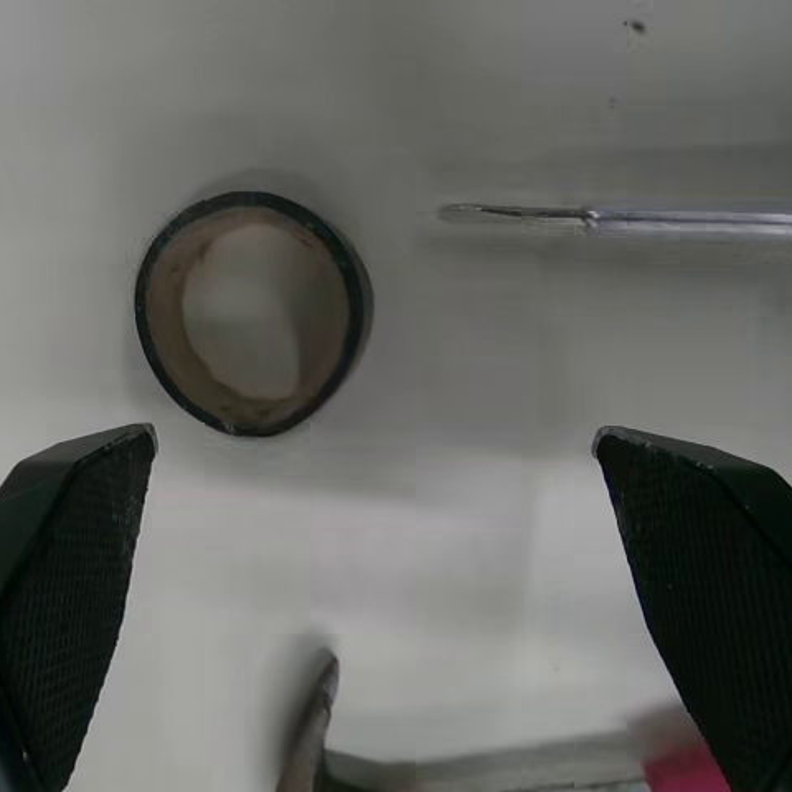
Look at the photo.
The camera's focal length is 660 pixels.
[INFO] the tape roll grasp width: 4.4 cm
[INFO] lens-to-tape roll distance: 12.4 cm
